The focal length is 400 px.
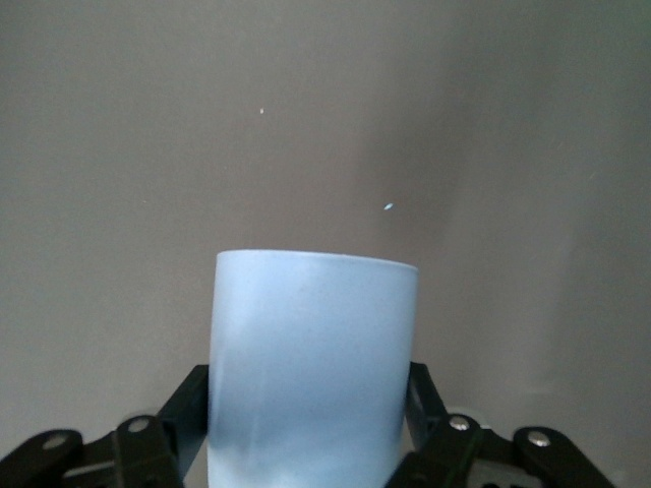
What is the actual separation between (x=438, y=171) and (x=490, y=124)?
0.232ft

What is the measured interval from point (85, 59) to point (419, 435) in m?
0.417

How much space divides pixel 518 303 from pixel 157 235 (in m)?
0.377

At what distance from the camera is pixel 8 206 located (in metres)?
0.368

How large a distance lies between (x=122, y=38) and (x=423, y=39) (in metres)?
0.285

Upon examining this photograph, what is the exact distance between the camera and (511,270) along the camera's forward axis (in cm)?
41.2

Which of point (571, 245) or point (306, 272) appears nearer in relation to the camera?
point (306, 272)

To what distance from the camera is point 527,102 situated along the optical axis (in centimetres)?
39.5

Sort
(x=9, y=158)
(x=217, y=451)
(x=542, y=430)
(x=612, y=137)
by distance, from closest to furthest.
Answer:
(x=542, y=430)
(x=217, y=451)
(x=9, y=158)
(x=612, y=137)

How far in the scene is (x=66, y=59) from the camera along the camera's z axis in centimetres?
35.9

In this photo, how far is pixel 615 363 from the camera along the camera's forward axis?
16.92 inches

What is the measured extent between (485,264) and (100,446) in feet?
1.244

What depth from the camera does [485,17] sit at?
1.259 ft

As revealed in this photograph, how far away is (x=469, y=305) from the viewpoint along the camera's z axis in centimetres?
41.2

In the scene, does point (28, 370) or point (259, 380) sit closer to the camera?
point (259, 380)

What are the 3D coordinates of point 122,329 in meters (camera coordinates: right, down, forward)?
(-0.205, 0.084, 0.388)

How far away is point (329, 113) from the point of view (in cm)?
38.2

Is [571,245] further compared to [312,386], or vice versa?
[571,245]

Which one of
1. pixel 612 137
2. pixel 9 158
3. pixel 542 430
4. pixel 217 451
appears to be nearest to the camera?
pixel 542 430

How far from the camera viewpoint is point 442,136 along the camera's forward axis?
39.3 centimetres

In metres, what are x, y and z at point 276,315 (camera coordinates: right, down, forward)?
(-0.015, 0.020, 0.111)

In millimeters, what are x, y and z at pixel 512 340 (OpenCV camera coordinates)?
(197, 101, 420)
